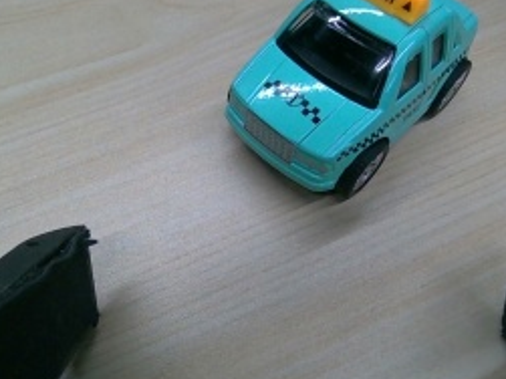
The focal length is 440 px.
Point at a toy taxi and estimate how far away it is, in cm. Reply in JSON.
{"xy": [351, 77], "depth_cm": 10.1}
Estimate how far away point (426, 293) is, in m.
0.11
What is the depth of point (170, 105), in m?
0.13
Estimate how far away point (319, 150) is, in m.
0.10
